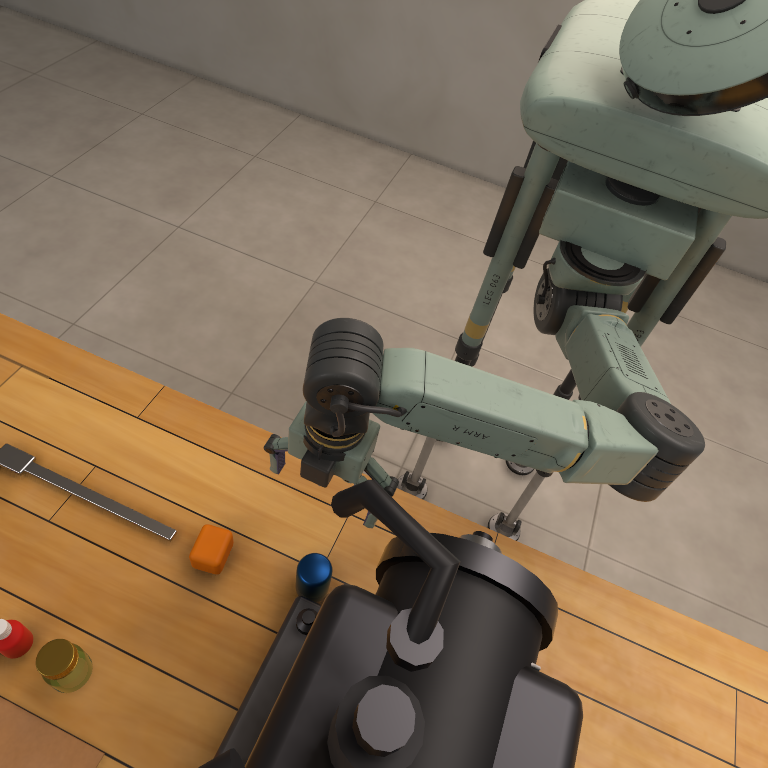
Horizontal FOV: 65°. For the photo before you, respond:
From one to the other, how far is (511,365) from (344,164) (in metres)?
1.313

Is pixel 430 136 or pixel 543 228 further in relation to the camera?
pixel 430 136

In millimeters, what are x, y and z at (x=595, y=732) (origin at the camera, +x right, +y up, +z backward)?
(276, -455, -789)

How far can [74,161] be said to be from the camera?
2.549 metres

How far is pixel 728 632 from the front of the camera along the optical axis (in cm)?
169.6

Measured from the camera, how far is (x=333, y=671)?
22.31 inches

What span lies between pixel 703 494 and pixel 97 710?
1864mm

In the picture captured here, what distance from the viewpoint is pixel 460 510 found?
5.935 feet

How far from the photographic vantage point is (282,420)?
191.3cm

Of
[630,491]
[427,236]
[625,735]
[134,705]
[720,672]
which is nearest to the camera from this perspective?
[630,491]

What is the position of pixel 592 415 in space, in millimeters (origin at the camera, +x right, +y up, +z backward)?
(209, -32, -605)

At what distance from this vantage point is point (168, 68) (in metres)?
3.117

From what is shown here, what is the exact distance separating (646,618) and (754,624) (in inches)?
44.01

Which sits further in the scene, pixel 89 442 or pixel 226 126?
pixel 226 126

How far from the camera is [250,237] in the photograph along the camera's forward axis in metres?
2.416

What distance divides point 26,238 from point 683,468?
7.791 ft

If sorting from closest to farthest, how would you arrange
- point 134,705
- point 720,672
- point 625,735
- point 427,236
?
point 134,705
point 625,735
point 720,672
point 427,236

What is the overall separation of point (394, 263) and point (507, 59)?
96.4cm

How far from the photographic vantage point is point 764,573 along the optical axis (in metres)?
1.826

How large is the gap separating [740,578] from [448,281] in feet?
4.664

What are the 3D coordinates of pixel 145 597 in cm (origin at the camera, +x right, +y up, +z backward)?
(-32.0, -28.7, -81.1)

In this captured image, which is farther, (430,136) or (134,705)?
(430,136)

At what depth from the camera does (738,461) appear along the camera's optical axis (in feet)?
6.808
